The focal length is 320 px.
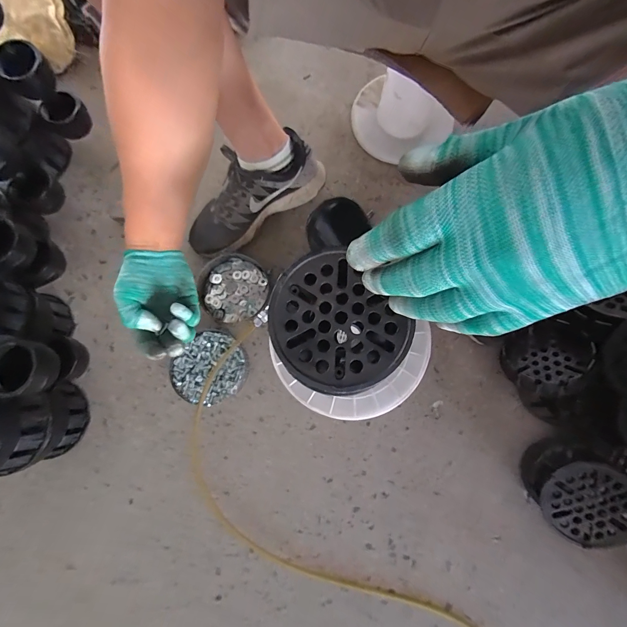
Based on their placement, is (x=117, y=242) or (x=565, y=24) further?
(x=117, y=242)

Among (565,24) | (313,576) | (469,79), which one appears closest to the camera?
(565,24)

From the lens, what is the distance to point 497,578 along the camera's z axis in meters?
0.508

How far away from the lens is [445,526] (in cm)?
53.1

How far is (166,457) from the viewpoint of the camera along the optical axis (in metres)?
0.567

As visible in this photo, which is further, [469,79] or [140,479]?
[140,479]

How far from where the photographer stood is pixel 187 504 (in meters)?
0.548

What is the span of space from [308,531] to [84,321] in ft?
1.844

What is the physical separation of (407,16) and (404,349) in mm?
366

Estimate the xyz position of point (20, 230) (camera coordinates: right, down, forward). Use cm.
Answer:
(-41.4, -11.7, 46.3)

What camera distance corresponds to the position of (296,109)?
703 millimetres

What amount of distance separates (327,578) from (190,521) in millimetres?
249

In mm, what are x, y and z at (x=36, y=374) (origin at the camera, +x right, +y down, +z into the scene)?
(-355, 79, 415)

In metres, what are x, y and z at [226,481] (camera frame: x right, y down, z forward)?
(-0.151, 0.294, 0.555)

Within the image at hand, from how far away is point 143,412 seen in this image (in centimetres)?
58.5

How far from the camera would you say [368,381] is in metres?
0.289

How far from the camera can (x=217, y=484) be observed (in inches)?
21.79

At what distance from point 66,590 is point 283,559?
1.187 feet

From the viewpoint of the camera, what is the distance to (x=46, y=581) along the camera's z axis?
525 millimetres

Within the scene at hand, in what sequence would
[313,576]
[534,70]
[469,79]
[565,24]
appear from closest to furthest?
[565,24] → [534,70] → [469,79] → [313,576]

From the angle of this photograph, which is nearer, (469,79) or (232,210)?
(469,79)

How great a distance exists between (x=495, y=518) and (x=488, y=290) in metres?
0.557

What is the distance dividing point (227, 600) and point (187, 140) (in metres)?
0.674
